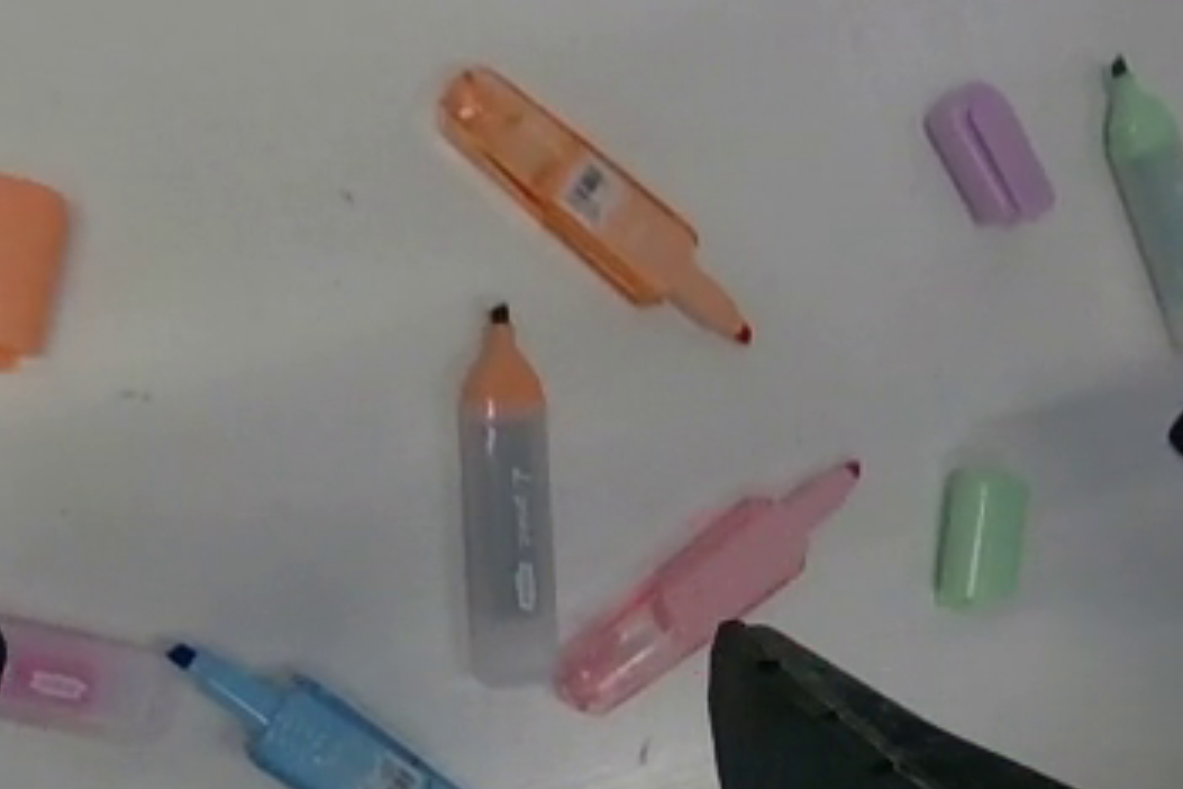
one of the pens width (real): 1.0 in
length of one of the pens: 4.1 in
